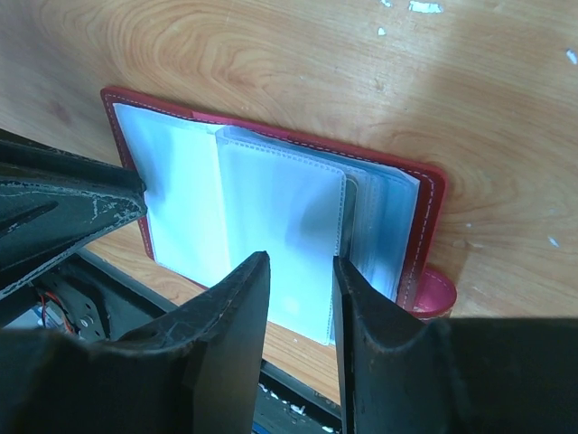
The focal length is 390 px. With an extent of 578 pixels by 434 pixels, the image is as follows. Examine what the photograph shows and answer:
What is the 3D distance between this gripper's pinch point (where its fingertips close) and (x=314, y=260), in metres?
0.011

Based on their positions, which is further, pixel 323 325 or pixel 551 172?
pixel 323 325

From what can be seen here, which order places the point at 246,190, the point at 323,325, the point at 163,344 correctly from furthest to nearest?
the point at 323,325, the point at 246,190, the point at 163,344

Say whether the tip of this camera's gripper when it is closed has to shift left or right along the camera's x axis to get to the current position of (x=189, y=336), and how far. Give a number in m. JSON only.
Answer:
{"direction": "left", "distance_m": 0.023}

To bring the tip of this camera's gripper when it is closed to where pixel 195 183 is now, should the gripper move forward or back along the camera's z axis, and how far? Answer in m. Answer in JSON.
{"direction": "forward", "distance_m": 0.031}

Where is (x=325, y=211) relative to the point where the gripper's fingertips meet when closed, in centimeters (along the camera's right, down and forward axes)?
(0.9, -1.9, -0.8)

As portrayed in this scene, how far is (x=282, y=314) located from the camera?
0.631ft

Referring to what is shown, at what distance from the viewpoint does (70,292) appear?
336 millimetres

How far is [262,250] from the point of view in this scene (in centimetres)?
17.3

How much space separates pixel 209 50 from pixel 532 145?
4.42 inches

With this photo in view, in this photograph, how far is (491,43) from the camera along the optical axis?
0.314 feet

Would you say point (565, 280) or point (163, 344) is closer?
point (163, 344)

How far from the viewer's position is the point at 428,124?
0.378ft

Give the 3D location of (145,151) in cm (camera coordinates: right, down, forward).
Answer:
(-6.7, -3.1, 18.7)

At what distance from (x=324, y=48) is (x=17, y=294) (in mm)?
348

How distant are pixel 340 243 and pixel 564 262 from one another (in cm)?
7.3

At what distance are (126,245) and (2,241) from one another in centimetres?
9.4

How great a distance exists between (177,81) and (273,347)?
15.5 centimetres

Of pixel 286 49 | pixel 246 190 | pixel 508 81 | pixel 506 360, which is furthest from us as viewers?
pixel 246 190

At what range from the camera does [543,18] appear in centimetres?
8.7

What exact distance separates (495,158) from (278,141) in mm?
75

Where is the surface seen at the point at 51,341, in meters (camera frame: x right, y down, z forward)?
(-0.021, 0.011, 0.036)

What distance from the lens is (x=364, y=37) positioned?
11.2 cm

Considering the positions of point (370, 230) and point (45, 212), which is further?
point (45, 212)

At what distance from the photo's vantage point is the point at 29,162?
0.172 metres

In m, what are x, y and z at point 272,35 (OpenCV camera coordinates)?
(-0.005, -0.059, 0.127)

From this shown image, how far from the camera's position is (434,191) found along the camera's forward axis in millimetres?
123
